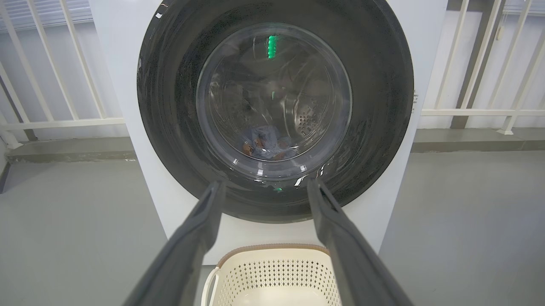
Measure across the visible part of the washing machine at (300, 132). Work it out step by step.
True size ≈ 56.7 cm
Edge pixels: (129, 132), (414, 132)
Size in the image = 414 - 129 = 285 px
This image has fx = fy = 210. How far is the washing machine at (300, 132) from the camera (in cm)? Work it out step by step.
Distance from the camera = focal length · true size / size in the image = 210 · 56.7 / 285 = 41.8 cm
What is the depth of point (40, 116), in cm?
115.1
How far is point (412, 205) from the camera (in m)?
0.782
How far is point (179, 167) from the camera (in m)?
0.406
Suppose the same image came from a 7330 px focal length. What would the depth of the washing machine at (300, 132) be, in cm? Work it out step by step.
Distance from the camera = focal length · true size / size in the image = 7330 · 56.7 / 285 = 1458.3 cm
